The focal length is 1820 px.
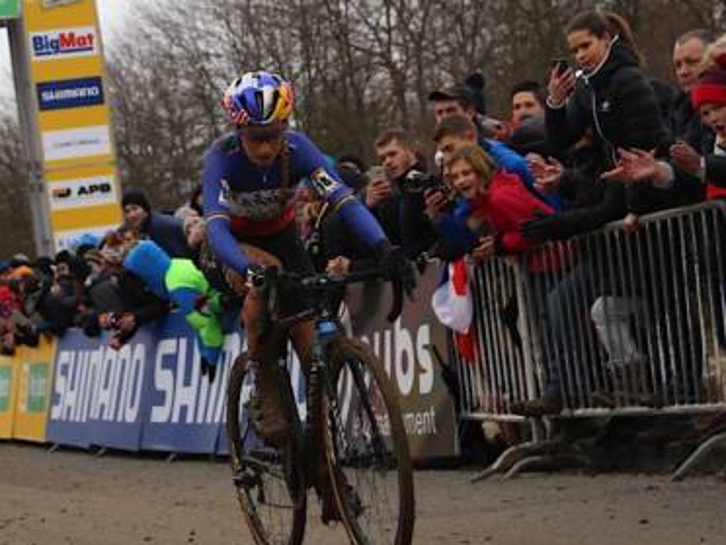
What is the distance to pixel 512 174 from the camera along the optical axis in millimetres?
10981

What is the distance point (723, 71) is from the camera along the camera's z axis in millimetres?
9257

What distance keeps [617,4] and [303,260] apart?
1185 inches

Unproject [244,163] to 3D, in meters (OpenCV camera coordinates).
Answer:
(-0.51, -0.47, 7.92)

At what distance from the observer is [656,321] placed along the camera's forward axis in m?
9.77

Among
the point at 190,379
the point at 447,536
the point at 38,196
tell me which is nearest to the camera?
the point at 447,536

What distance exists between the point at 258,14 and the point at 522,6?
471 inches

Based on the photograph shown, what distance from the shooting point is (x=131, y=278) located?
52.4 feet

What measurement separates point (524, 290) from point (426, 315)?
115cm

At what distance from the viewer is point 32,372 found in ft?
65.9

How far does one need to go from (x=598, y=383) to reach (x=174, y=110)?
45.8 m

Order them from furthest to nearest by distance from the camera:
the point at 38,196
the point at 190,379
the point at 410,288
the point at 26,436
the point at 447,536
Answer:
the point at 38,196, the point at 26,436, the point at 190,379, the point at 447,536, the point at 410,288

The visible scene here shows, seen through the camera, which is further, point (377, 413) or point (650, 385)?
point (650, 385)

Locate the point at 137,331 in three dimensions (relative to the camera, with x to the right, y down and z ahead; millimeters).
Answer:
(-2043, 531, 16483)

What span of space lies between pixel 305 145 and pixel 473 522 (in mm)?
2218

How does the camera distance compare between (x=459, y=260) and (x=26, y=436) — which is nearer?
(x=459, y=260)

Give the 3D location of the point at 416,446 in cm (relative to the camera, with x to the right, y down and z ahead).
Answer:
(36, 116, 1222)

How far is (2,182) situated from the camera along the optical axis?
72423mm

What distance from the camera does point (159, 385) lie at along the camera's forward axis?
16.0 meters

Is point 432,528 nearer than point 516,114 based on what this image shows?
Yes

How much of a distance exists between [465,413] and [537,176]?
6.65ft

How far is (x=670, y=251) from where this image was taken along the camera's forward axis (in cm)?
962

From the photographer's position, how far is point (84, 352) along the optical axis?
18.2m
